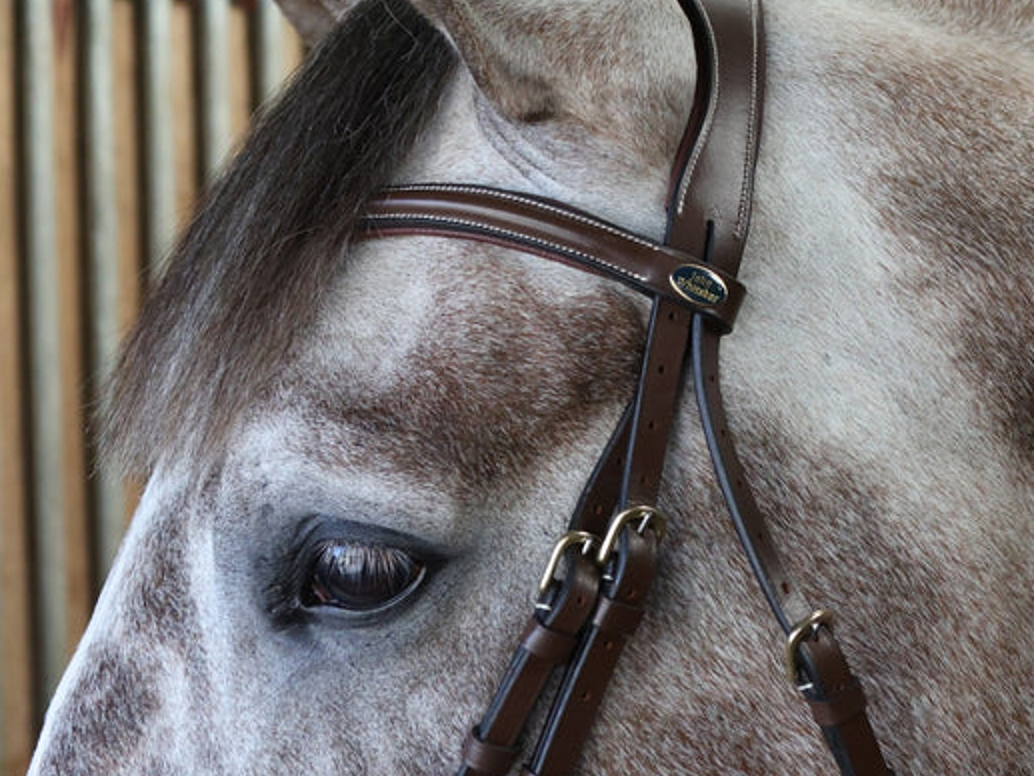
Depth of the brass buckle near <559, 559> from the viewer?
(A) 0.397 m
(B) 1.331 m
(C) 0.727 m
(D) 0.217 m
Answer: C
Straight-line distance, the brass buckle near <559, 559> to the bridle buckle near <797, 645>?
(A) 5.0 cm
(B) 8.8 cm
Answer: B
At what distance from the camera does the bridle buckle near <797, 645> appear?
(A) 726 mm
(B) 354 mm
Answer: A
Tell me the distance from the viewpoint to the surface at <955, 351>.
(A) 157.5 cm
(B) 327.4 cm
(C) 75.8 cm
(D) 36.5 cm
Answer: C
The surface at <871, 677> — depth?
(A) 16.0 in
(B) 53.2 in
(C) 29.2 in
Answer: C
